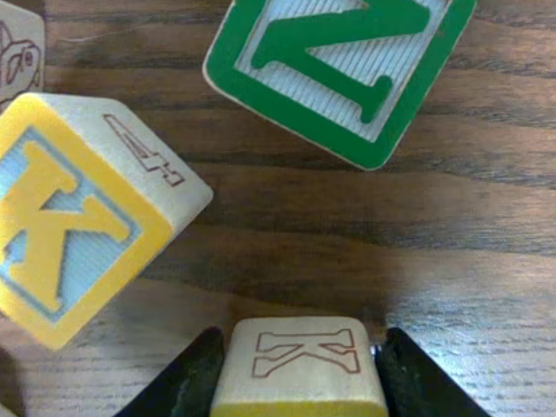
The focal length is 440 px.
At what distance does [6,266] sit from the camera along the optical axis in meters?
0.069

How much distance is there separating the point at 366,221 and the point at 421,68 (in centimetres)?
4.2

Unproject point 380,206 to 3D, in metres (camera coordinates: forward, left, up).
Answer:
(0.094, -0.022, 0.000)

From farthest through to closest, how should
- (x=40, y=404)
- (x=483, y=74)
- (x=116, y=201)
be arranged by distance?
(x=40, y=404) → (x=483, y=74) → (x=116, y=201)

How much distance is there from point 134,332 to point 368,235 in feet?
0.193

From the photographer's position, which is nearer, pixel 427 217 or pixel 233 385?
pixel 233 385

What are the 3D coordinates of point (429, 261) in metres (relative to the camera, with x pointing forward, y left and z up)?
(0.096, -0.034, -0.012)

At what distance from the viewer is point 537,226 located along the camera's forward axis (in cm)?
9.4

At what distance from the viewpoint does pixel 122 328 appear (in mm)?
103

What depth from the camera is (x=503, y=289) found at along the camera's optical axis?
0.097m

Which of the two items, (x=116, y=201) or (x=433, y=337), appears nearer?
(x=116, y=201)

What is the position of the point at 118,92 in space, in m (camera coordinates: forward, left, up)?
(0.092, 0.033, 0.024)

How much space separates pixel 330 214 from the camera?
9.5 centimetres

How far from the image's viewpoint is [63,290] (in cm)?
6.9

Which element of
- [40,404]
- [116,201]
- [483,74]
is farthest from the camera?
[40,404]

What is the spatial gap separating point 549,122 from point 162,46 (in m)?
0.083

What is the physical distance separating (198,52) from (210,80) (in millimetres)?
33

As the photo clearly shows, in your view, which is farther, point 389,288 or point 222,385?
point 389,288

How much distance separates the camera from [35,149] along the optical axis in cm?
6.4

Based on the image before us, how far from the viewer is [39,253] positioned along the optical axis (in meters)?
0.068

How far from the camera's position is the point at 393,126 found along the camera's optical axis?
0.061m

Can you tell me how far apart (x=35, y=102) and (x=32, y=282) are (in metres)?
0.028

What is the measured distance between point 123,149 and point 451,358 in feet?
0.280
